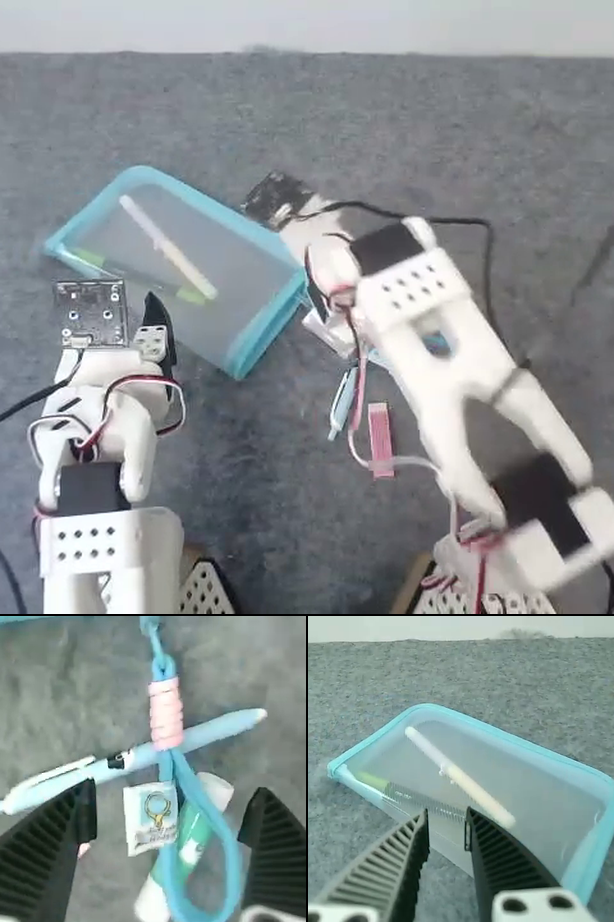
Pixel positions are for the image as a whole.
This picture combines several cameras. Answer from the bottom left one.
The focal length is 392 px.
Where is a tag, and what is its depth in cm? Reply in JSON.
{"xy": [153, 819], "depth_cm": 18.6}
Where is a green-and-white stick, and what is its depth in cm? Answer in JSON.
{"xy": [183, 863], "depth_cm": 19.7}
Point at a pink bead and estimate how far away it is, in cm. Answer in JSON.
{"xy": [165, 714], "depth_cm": 17.8}
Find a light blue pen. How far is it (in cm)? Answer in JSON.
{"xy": [131, 758], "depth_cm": 19.5}
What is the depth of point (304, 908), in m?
0.08
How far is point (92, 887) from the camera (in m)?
0.21
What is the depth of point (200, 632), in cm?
18.9
